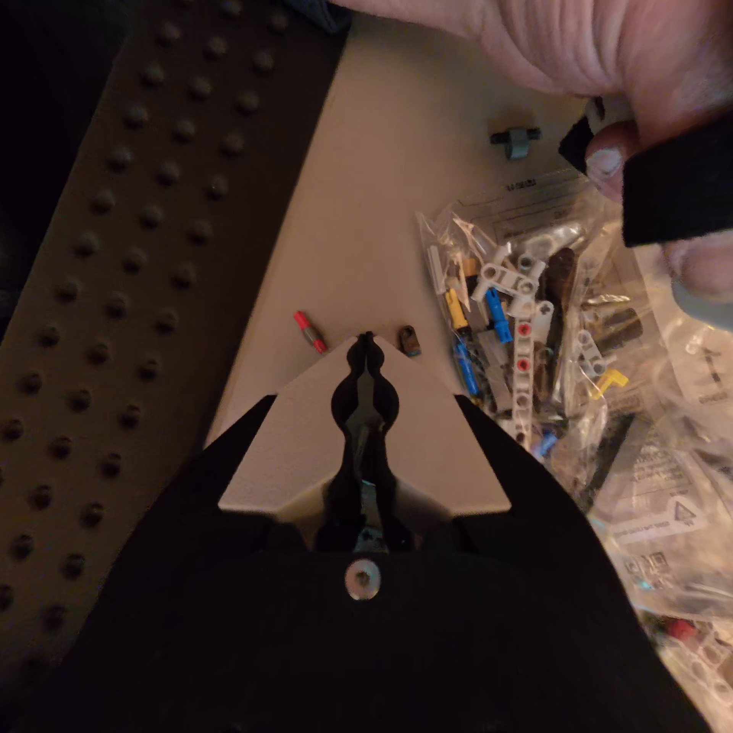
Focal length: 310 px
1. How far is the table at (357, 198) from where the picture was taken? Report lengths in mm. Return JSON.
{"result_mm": 161}
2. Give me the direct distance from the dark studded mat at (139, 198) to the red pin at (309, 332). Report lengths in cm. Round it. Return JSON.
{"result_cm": 10}
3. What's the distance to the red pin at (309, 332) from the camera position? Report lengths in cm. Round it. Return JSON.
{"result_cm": 15}
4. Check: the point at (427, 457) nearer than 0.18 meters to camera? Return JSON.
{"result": true}
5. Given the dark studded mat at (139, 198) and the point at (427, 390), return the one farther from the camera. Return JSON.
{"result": "dark studded mat at (139, 198)"}
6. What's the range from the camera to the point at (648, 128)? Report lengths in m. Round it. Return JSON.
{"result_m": 0.07}
